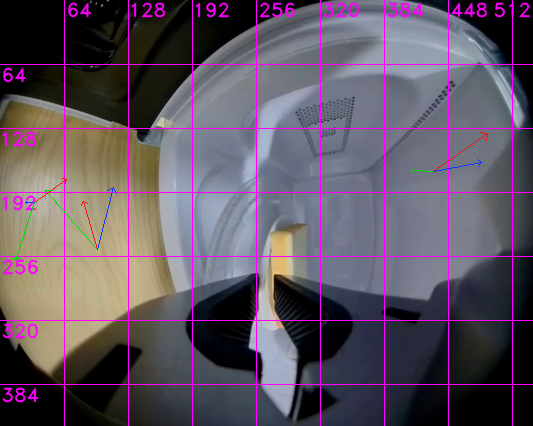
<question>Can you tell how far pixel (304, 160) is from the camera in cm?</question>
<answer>~21 cm</answer>
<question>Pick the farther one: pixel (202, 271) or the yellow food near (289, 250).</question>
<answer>the yellow food near (289, 250)</answer>
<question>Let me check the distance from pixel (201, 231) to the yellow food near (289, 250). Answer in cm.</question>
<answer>~8 cm</answer>
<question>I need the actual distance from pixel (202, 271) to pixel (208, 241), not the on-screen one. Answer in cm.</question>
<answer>~2 cm</answer>
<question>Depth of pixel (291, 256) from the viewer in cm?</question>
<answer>~12 cm</answer>
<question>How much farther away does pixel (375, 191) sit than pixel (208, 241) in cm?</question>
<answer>~11 cm</answer>
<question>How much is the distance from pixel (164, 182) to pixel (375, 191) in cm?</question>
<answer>~31 cm</answer>
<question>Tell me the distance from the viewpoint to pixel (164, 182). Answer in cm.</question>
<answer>~7 cm</answer>
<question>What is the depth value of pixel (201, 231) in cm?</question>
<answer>~8 cm</answer>
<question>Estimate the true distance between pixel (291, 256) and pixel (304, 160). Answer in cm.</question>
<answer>~17 cm</answer>
